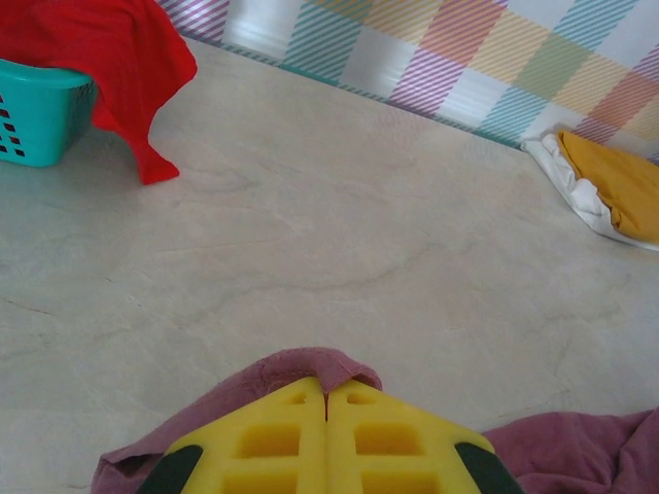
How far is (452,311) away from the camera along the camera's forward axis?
1.245 feet

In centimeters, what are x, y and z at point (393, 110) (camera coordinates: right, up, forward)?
(10.3, 20.3, 59.3)

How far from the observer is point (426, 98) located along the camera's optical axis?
2.093ft

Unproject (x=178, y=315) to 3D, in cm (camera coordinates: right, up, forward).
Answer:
(-9.8, -4.6, 27.4)

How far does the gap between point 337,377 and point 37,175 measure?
31.5 centimetres

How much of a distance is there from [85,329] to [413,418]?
239mm

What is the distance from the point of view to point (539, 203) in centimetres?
59.1

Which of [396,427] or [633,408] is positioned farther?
[633,408]

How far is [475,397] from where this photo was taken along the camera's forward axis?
32.8 centimetres

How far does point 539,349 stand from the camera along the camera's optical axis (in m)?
0.39

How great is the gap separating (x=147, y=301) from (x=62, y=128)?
5.18 inches

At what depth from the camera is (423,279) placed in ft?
1.29

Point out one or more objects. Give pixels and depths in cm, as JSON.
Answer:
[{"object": "maroon t-shirt", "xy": [309, 361], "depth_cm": 9.8}]

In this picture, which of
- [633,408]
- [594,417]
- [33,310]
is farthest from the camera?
[633,408]

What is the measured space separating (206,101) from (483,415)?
403mm

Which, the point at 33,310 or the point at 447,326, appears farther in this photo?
the point at 447,326

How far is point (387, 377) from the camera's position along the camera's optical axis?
308 mm

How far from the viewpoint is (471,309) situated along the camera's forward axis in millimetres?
392
